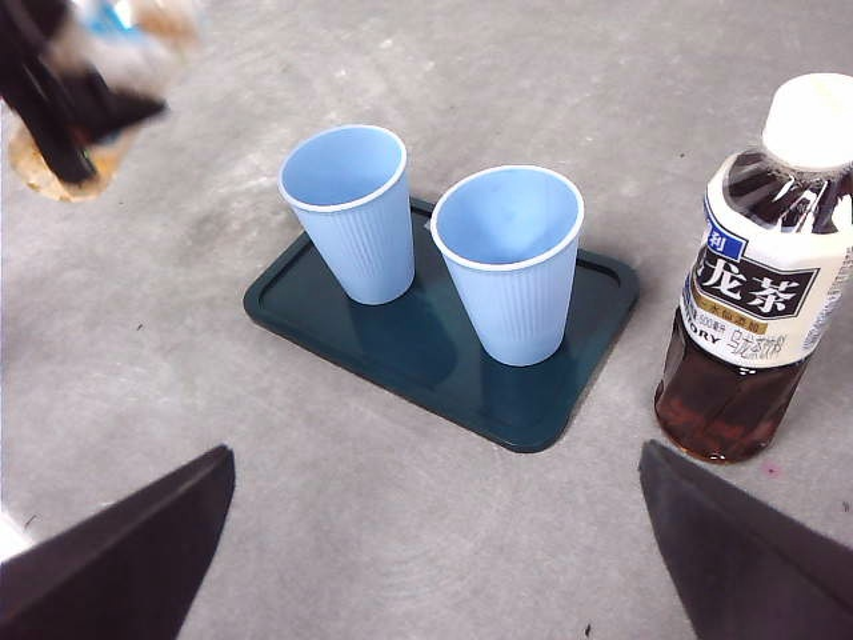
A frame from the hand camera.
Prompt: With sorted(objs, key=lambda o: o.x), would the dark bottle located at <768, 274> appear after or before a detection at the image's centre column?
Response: after

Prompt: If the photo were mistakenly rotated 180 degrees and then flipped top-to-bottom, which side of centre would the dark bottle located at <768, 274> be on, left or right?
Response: left

